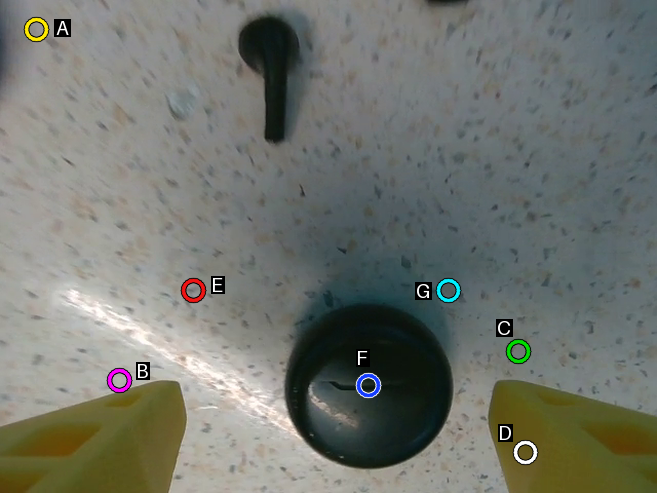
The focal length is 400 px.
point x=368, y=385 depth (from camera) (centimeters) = 11.3
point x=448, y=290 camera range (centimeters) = 12.6
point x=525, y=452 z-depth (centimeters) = 7.7
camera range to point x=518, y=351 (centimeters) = 13.0
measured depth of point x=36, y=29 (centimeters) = 11.3
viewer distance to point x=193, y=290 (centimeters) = 12.6
